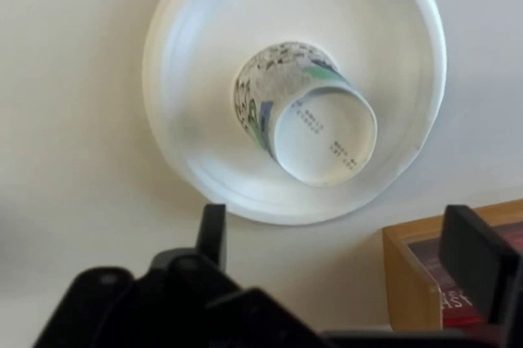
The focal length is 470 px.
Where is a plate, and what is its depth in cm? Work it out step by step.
Position in the image: (191, 65)
Endpoints: (142, 84), (444, 84)
Apparent span = 444 - 142 = 302 px
Real span ≈ 22.5 cm
Distance from the camera = focal length × real span / apparent span = 470 × 22.5 / 302 = 35.0 cm
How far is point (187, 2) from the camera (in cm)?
32.3
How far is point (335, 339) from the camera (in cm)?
9.4
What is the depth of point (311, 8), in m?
0.339
